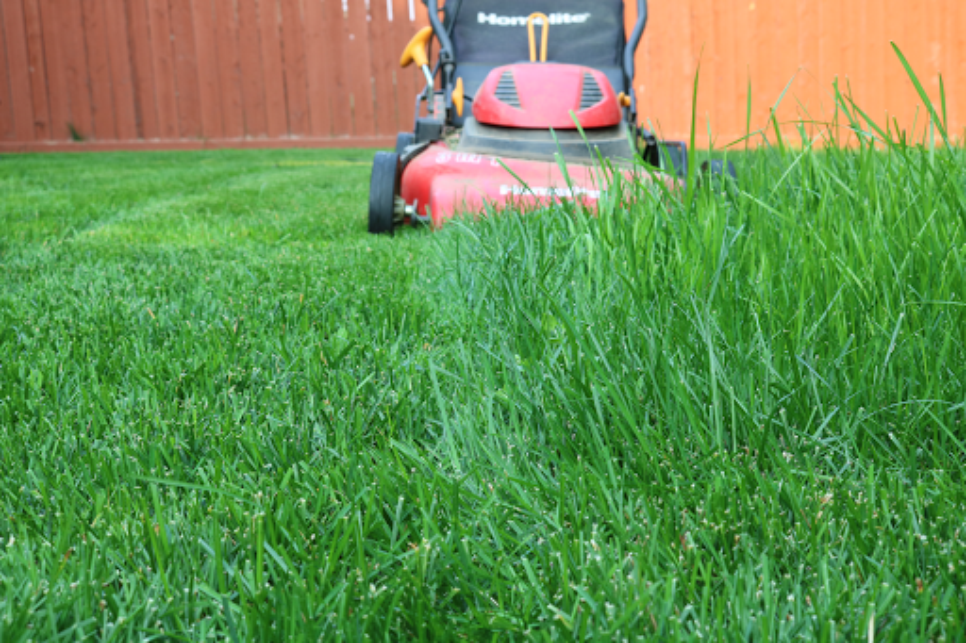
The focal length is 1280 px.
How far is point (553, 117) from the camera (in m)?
2.681
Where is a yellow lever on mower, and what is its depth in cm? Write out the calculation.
Position in the image: (419, 53)
Edges: (419, 31), (429, 85)
Size in the image = sqrt((429 - 419)^2 + (85 - 31)^2) = 55 px
True size: about 13.3 cm
Depth = focal length * true size / size in the image = 1280 * 13.3 / 55 = 309.5 cm
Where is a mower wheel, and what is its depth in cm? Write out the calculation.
Position in the image: (383, 191)
Edges: (380, 232), (387, 153)
Size in the image = sqrt((387 - 380)^2 + (232 - 153)^2) = 79 px
True size: about 16.1 cm
Depth = focal length * true size / size in the image = 1280 * 16.1 / 79 = 260.9 cm
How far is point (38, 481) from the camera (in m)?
1.497
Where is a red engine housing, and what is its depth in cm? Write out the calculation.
Position in the image: (546, 97)
Edges: (476, 95), (616, 98)
Size in the image = sqrt((616 - 476)^2 + (98 - 95)^2) = 140 px
True size: about 29.5 cm
Depth = focal length * true size / size in the image = 1280 * 29.5 / 140 = 269.7 cm
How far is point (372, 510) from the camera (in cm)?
145.3
